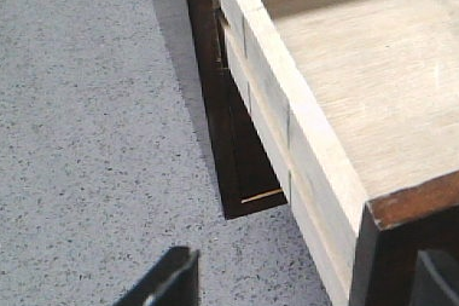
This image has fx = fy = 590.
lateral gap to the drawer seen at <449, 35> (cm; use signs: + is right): 7.6
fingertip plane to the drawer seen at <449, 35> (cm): 20.2
